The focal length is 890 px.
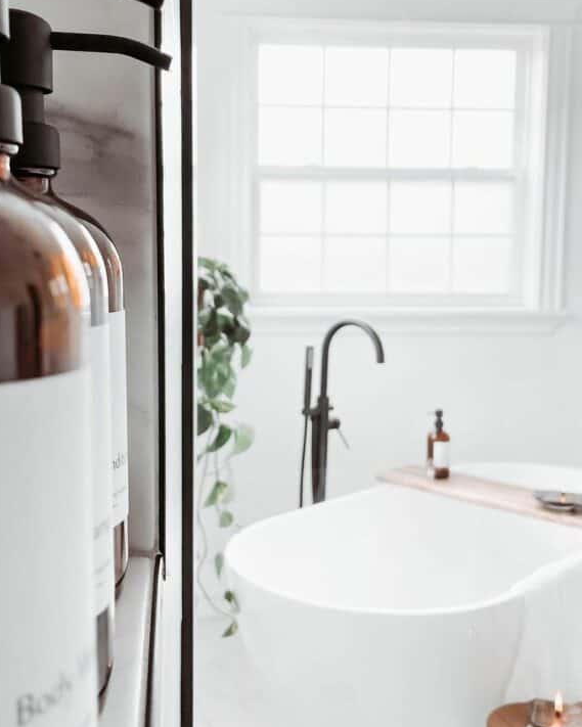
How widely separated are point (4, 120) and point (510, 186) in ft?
10.5

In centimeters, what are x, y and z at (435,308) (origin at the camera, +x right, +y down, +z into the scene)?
(52, -20, 321)

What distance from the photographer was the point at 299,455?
313 cm

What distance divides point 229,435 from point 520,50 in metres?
1.81

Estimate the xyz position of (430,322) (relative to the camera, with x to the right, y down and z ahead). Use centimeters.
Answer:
(50, -15, 318)

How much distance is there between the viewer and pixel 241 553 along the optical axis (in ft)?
7.52

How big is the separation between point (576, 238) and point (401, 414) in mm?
900

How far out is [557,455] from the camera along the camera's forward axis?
3.30 metres

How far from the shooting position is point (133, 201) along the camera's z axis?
0.48 metres

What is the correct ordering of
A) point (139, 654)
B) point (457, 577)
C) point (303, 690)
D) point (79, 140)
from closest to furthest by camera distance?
1. point (139, 654)
2. point (79, 140)
3. point (303, 690)
4. point (457, 577)

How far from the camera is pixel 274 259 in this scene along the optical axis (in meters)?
3.16

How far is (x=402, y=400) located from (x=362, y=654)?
1.47 m

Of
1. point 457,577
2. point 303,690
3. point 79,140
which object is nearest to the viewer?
point 79,140

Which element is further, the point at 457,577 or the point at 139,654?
the point at 457,577

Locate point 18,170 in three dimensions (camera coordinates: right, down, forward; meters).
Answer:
(-0.11, -0.08, 0.36)

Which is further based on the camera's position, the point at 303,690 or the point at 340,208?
the point at 340,208

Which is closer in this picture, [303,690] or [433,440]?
[303,690]

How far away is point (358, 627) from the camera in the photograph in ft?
5.94

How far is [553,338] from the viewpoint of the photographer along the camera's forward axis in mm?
3248

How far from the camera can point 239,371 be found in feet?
10.1

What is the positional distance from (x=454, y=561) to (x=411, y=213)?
124 centimetres

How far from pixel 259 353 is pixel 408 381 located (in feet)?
1.80

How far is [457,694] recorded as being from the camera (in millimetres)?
1865
